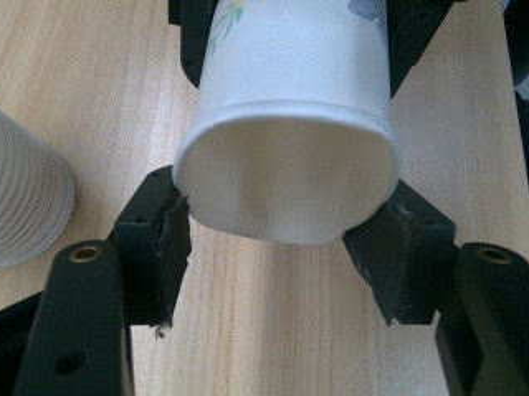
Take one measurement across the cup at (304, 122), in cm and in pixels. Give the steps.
Physical size ~ 4.0 cm
Opposite edges: (194, 122), (389, 122)
Apparent size = 389 - 194 = 195 px
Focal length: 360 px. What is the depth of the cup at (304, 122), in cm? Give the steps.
Distance from the camera = focal length * physical size / apparent size = 360 * 4.0 / 195 = 7.4 cm
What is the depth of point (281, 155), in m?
0.08
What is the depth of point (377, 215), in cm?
9.0
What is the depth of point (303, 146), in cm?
7.5
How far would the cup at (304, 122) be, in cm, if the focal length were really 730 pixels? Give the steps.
Distance from the camera = focal length * physical size / apparent size = 730 * 4.0 / 195 = 15.0 cm
